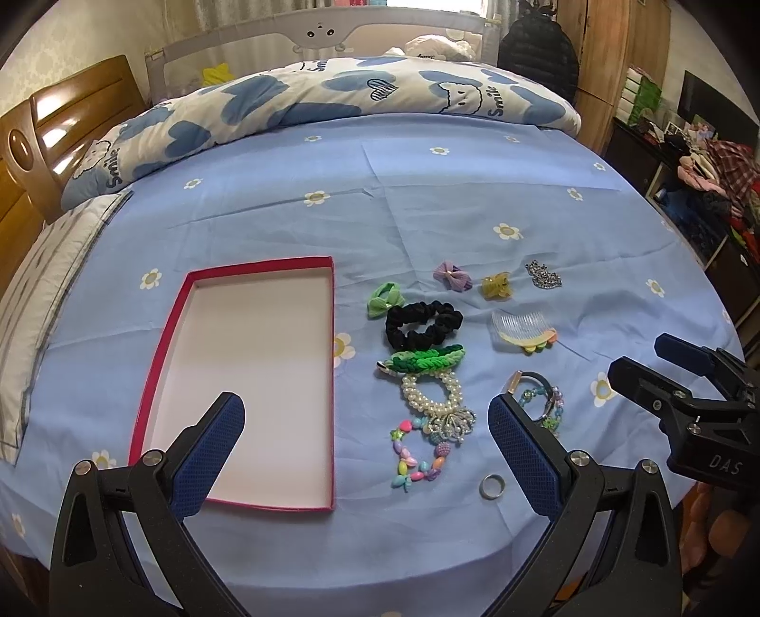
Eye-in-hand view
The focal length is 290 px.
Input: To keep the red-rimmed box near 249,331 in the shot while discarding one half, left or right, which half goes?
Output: right
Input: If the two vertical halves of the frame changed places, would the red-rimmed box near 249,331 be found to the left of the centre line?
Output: no
